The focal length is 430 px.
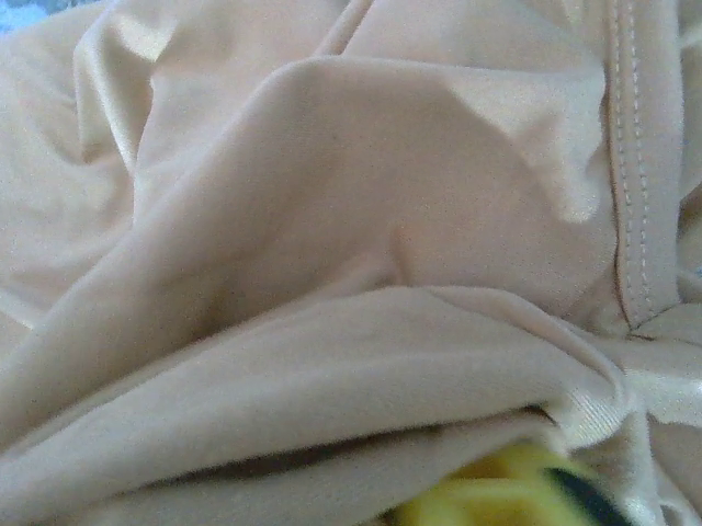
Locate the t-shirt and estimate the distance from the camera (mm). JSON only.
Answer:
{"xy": [329, 219], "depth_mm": 104}

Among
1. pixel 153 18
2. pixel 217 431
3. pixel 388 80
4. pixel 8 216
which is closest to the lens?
pixel 217 431

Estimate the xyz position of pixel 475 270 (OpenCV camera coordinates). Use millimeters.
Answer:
(29, 2, 102)

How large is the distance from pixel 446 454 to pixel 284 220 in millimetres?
62

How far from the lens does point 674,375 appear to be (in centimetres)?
9.5

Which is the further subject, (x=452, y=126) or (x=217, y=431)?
(x=452, y=126)

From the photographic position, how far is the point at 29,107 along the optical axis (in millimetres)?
204

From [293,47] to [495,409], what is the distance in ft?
0.401

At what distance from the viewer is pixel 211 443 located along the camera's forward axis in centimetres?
6.9

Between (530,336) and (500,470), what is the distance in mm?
29

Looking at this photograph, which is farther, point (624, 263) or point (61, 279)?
point (61, 279)

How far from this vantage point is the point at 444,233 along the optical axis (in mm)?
102

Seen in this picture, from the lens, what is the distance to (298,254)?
0.103 metres

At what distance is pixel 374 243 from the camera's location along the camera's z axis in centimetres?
10.5

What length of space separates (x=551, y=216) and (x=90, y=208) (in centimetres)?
18.8

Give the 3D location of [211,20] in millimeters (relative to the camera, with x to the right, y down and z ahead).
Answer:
(-49, -85, 147)

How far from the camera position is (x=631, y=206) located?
4.04 inches

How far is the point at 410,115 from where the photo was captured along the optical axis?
100 millimetres
